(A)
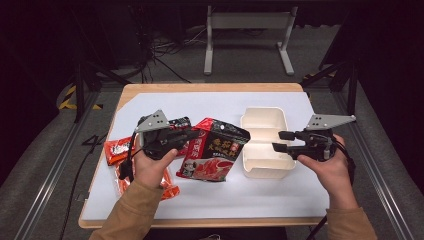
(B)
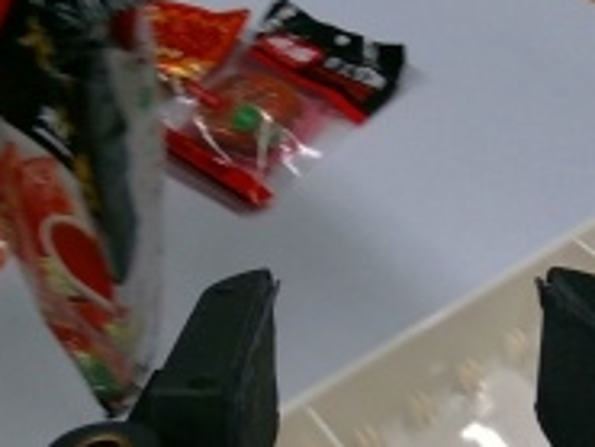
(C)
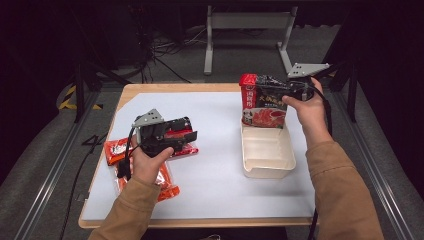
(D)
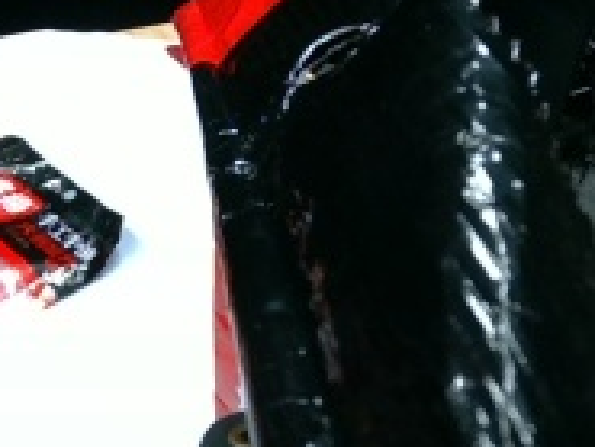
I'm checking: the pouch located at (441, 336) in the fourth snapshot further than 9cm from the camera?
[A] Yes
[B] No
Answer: [B] No
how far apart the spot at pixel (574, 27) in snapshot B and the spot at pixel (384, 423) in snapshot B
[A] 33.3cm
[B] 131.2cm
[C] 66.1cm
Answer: [A] 33.3cm
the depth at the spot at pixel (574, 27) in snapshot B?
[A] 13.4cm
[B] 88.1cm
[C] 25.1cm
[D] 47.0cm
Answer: [D] 47.0cm
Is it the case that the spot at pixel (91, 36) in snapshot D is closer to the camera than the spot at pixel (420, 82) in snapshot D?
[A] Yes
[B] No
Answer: [B] No
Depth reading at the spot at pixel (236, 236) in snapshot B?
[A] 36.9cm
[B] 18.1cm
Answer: [A] 36.9cm
